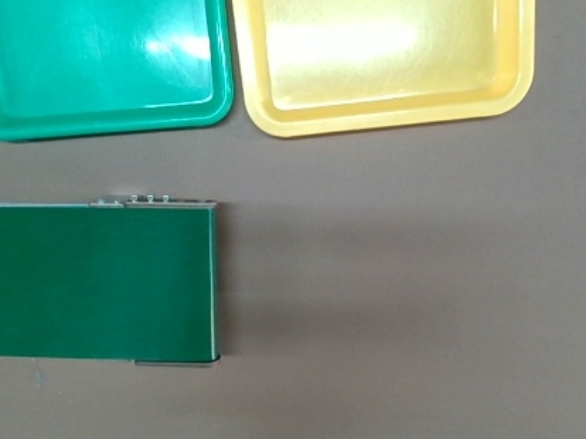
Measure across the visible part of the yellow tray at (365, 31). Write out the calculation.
Physical span ≈ 26.7 cm
Edges: (237, 34), (532, 34)
Span in pixels = 532 - 237 = 295 px
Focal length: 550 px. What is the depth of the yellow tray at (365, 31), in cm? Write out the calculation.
Depth = focal length × physical span / span in pixels = 550 × 26.7 / 295 = 49.8 cm
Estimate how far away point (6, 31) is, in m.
0.521
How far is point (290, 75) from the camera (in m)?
0.524
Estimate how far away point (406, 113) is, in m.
0.511
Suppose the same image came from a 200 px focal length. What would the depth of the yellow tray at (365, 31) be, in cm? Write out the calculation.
Depth = focal length × physical span / span in pixels = 200 × 26.7 / 295 = 18.1 cm
